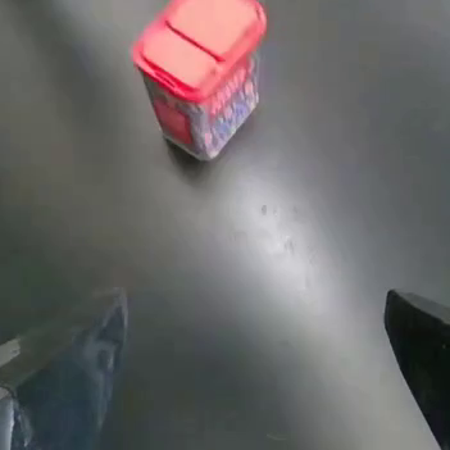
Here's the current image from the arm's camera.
How much more must the gripper move forward for its fingers to be level with the lone red-lidded jar at pixel (203, 71)?
132 mm
I'm trying to aim at the lone red-lidded jar at pixel (203, 71) — tell me the sideways and up/down shift.
left: 20 mm, up: 58 mm
